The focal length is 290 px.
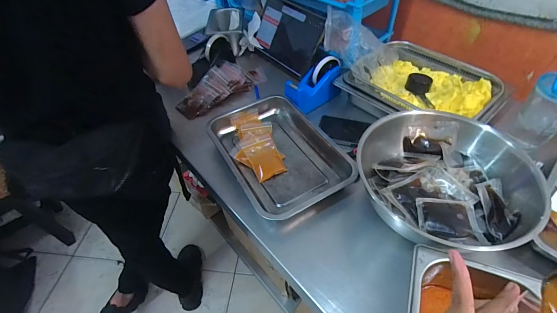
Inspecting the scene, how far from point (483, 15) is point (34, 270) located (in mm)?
1891

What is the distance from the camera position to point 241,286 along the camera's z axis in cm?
124.5

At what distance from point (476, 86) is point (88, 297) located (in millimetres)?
1549

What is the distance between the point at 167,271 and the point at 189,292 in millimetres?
134

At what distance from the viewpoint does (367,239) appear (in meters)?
0.60

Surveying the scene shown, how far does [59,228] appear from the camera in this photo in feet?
4.56

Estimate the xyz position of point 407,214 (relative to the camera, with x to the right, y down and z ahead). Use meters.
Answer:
(0.201, 0.090, 0.457)

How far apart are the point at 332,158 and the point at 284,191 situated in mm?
129

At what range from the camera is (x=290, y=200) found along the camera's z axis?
1.843ft

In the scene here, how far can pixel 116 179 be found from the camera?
0.58m

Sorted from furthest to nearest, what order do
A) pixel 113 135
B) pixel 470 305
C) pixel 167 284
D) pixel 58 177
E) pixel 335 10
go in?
pixel 167 284 > pixel 335 10 > pixel 113 135 > pixel 58 177 > pixel 470 305

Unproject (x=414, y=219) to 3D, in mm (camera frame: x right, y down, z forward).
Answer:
(209, 96, 448)

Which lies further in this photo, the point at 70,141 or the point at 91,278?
the point at 91,278

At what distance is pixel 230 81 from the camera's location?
30.70 inches

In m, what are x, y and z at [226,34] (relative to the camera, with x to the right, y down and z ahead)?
(-0.152, -0.355, 0.849)

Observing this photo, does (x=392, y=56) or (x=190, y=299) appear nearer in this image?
(x=392, y=56)

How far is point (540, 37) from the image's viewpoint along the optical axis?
655 millimetres

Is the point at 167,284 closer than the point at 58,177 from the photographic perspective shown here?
No

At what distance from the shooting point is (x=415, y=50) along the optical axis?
0.74 metres

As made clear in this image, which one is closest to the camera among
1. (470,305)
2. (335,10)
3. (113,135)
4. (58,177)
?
(470,305)

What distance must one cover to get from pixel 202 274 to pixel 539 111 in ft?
4.21

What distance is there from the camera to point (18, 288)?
3.928ft

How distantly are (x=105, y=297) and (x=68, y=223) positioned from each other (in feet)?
1.44
